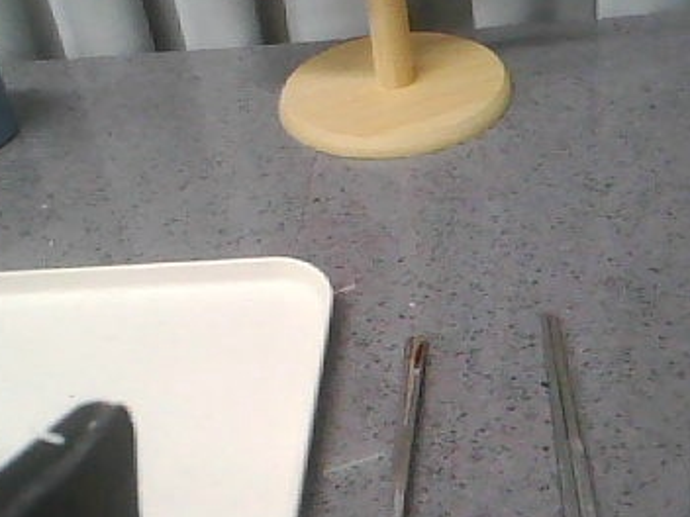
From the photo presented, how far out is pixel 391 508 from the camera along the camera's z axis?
0.368 metres

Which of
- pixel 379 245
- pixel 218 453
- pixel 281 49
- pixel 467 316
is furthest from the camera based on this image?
pixel 281 49

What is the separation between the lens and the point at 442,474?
377 mm

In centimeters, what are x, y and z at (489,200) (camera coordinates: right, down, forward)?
(7.7, -3.1, 51.4)

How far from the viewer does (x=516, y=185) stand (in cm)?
52.2

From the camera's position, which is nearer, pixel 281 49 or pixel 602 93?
pixel 602 93

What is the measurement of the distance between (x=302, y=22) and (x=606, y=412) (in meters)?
0.423

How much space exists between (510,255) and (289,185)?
14.4cm

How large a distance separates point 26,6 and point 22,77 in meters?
0.063

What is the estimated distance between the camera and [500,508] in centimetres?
36.0

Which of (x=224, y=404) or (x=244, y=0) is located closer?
(x=224, y=404)

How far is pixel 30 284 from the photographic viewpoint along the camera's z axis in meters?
0.496

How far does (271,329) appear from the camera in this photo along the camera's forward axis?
454mm

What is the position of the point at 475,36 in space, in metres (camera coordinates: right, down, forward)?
(0.093, -0.159, 0.677)

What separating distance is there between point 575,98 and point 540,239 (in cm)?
14.5

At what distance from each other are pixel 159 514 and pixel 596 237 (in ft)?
0.797

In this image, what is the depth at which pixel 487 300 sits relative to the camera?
45.2cm

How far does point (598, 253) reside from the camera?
467 millimetres

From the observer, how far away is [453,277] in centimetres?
46.8

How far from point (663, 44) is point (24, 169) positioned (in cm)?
41.8

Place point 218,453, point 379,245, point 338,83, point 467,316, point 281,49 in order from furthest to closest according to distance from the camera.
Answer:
point 281,49, point 338,83, point 379,245, point 467,316, point 218,453

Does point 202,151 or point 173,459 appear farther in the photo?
point 202,151

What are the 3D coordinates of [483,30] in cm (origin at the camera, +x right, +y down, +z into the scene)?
(10.0, -16.5, 68.3)
